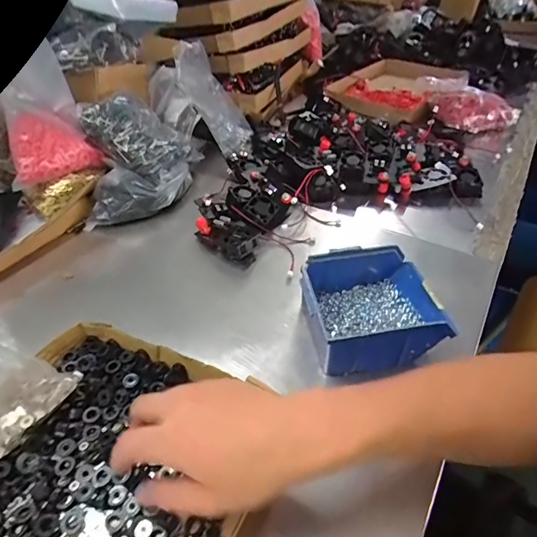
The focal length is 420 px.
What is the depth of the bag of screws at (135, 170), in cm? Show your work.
Endpoints: (121, 95), (121, 224)
Actual size: about 20.5 cm
Size in pixels = 224 - 95 = 129 px
Depth = focal length * actual size / size in pixels = 420 * 20.5 / 129 = 66.7 cm
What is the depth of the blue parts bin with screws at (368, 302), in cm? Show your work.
Endpoints: (307, 321), (452, 321)
Actual size: about 16.0 cm
Size in pixels = 452 - 307 = 145 px
Depth = focal length * actual size / size in pixels = 420 * 16.0 / 145 = 46.3 cm
